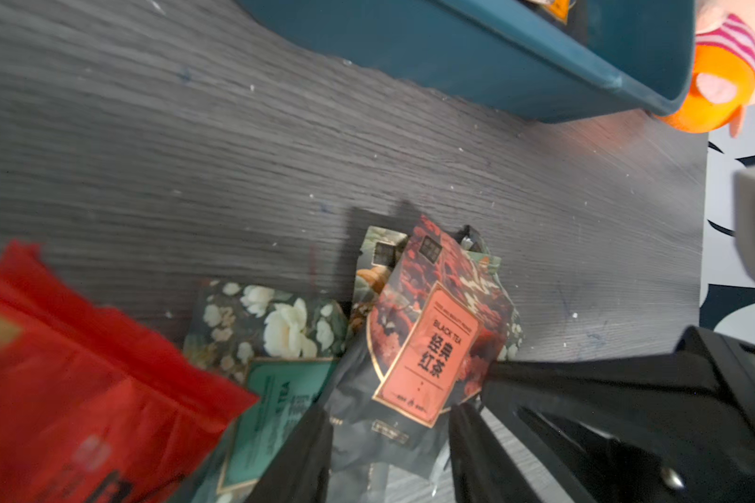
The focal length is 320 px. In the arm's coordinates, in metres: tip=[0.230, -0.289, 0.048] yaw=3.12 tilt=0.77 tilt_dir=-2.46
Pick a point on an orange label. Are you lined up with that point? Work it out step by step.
Orange label: pixel (428, 349)
Where the gripper would land if it went straight down: (350, 401)
Error right in the image: about 0.033 m
Error up in the image: about 0.013 m
Image right, in the arm's axes = (cos(yaw), sin(yaw)) = (cos(3.12), sin(3.12)) = (-1.000, 0.022)
Image up, in the arm's axes = (-sin(yaw), cos(yaw)) = (-0.022, -1.000)
Move = error right * image right + error up * image up = 0.033 * (-1.000, 0.022) + 0.013 * (-0.022, -1.000) = (-0.033, -0.012) m
New position = tip + move = (0.230, -0.289) + (-0.033, -0.012) = (0.197, -0.301) m
Length of the move = sqrt((-0.033)^2 + (-0.012)^2) = 0.035 m
Lined up (within 0.02 m)? 0.035 >= 0.02, so no
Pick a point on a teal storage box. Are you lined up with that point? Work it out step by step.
Teal storage box: pixel (438, 46)
Where the gripper would land if it went straight down: (350, 401)
Error right in the image: about 0.016 m
Error up in the image: about 0.109 m
Image right, in the arm's axes = (cos(yaw), sin(yaw)) = (cos(3.12), sin(3.12)) = (-1.000, 0.022)
Image up, in the arm's axes = (-sin(yaw), cos(yaw)) = (-0.022, -1.000)
Move = error right * image right + error up * image up = 0.016 * (-1.000, 0.022) + 0.109 * (-0.022, -1.000) = (-0.018, -0.109) m
New position = tip + move = (0.230, -0.289) + (-0.018, -0.109) = (0.212, -0.398) m
Length of the move = sqrt((-0.018)^2 + (-0.109)^2) = 0.110 m
Lined up (within 0.02 m)? 0.110 >= 0.02, so no
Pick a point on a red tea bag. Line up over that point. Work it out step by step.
Red tea bag: pixel (48, 388)
Where the gripper would land if it went straight down: (350, 401)
Error right in the image: about -0.073 m
Error up in the image: about 0.025 m
Image right, in the arm's axes = (cos(yaw), sin(yaw)) = (cos(3.12), sin(3.12)) = (-1.000, 0.022)
Image up, in the arm's axes = (-sin(yaw), cos(yaw)) = (-0.022, -1.000)
Move = error right * image right + error up * image up = -0.073 * (-1.000, 0.022) + 0.025 * (-0.022, -1.000) = (0.072, -0.027) m
New position = tip + move = (0.230, -0.289) + (0.072, -0.027) = (0.302, -0.316) m
Length of the move = sqrt(0.072^2 + (-0.027)^2) = 0.077 m
Lined up before the move (within 0.02 m)? 0.077 >= 0.02, so no
